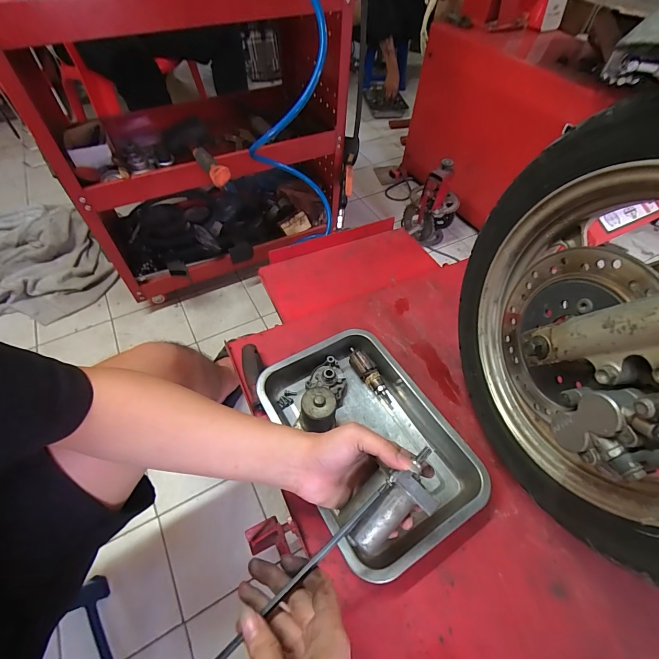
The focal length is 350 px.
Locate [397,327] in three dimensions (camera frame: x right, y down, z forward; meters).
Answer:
(0.128, -0.004, 0.649)

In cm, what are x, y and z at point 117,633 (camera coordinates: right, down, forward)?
(-38.4, 55.0, 62.7)

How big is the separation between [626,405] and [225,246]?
3.420 ft

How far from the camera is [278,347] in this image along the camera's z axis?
62.0cm

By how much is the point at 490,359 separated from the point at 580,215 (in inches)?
8.34

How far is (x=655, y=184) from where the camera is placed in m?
0.293

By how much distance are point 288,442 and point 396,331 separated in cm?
35.0

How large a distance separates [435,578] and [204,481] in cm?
55.1

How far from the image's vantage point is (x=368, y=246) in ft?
2.613

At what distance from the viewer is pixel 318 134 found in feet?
3.149

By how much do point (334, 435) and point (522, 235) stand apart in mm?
334

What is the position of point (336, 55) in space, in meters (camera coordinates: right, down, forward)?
(0.017, -0.724, 0.915)

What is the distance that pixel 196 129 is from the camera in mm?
1012

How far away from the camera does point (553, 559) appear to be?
1.435ft

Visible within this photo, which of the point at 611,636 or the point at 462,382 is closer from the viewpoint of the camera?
the point at 611,636

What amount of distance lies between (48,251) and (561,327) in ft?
4.726

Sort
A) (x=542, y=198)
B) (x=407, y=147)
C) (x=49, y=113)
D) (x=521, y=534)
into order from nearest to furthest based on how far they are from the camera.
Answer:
1. (x=542, y=198)
2. (x=521, y=534)
3. (x=49, y=113)
4. (x=407, y=147)

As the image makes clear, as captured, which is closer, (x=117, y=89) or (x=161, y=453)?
(x=161, y=453)

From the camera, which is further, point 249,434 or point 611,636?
point 611,636

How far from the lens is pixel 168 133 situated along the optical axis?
42.91 inches

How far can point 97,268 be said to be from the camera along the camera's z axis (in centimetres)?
113.5

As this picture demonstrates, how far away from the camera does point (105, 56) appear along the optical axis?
1.081 m

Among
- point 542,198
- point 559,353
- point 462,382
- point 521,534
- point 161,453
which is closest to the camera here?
point 559,353
